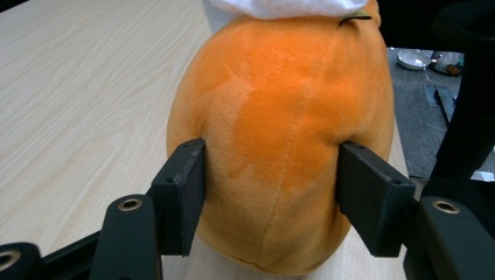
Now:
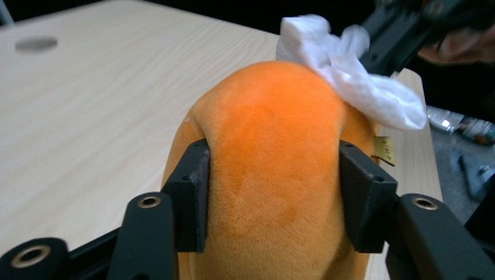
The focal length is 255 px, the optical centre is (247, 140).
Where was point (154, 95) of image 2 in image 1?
[94, 87]
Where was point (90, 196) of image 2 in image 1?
[33, 204]
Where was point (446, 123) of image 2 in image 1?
[418, 62]
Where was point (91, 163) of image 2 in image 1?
[31, 171]
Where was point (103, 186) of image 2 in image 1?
[47, 190]
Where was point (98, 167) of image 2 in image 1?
[40, 173]
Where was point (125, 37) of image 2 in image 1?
[56, 34]
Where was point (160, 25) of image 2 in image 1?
[94, 13]
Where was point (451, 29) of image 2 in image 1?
out of view
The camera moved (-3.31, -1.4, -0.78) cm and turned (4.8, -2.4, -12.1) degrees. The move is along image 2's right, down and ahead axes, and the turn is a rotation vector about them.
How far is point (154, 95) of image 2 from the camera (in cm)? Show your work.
Same point in image 1: (94, 87)
Lens distortion: small
Without the rotation = (94, 87) rotated by (-4.8, 2.4, 12.1) degrees = (122, 81)
Parallax in x = 122 - 154 = -32 px
Pixels from centre = 122 - 247 = -125 px
Depth = (focal length · move right - pixels from centre · move ahead) / parallax = (255 · (-3.31) - (-125) · (-0.78)) / (-32) = (-844.05 - 97.5) / (-32) = -941.55 / (-32) = 29.4 cm
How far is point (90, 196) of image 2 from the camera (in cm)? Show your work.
Same point in image 1: (33, 204)
Lens distortion: small
Without the rotation = (33, 204) rotated by (-4.8, 2.4, 12.1) degrees = (37, 180)
Parallax in x = 37 - 90 = -53 px
Pixels from centre = 37 - 247 = -210 px
Depth = (focal length · move right - pixels from centre · move ahead) / parallax = (255 · (-3.31) - (-210) · (-0.78)) / (-53) = (-844.05 - 163.8) / (-53) = -1007.85 / (-53) = 19.0 cm
